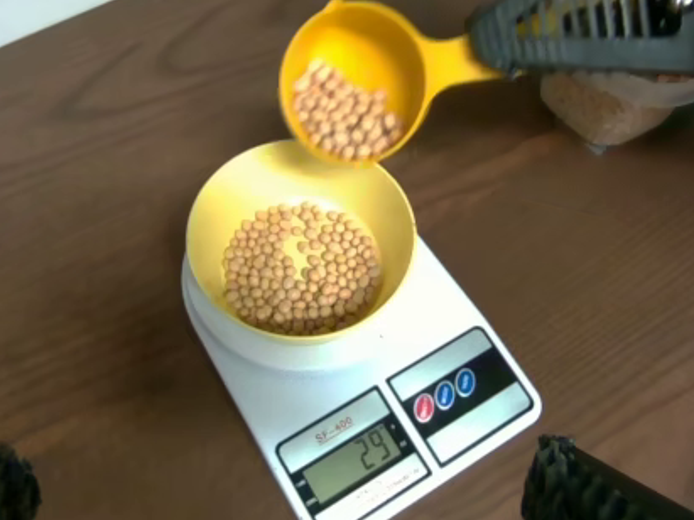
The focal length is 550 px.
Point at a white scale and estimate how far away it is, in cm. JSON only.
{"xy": [382, 407], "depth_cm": 30.6}
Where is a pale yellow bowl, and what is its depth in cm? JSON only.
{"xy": [272, 174], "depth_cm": 32.0}
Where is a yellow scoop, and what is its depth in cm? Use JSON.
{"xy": [358, 36], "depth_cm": 22.5}
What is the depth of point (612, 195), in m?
0.386
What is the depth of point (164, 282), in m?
0.367
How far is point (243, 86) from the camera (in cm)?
44.6
